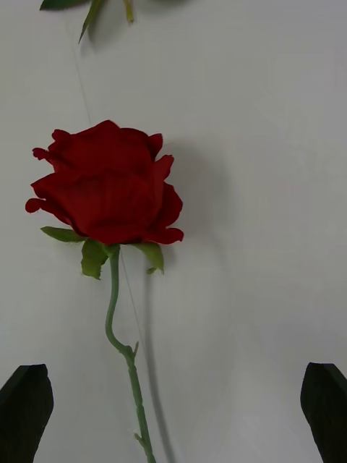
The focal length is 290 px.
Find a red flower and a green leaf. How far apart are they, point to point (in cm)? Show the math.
Red flower: at (106, 182), depth ≈ 13.2 cm
Green leaf: at (94, 256), depth ≈ 16.0 cm
Offset in the image plane ≈ 3.9 cm
Depth offset = 16.0 - 13.2 = 2.8 cm
Straight-line distance = √(offset in the image plane² + depth offset²) = √(3.9² + 2.8²) = 4.8 cm
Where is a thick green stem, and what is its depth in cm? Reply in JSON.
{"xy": [144, 441], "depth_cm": 20.3}
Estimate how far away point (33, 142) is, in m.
0.216
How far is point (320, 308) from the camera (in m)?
0.174
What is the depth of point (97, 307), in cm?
21.0
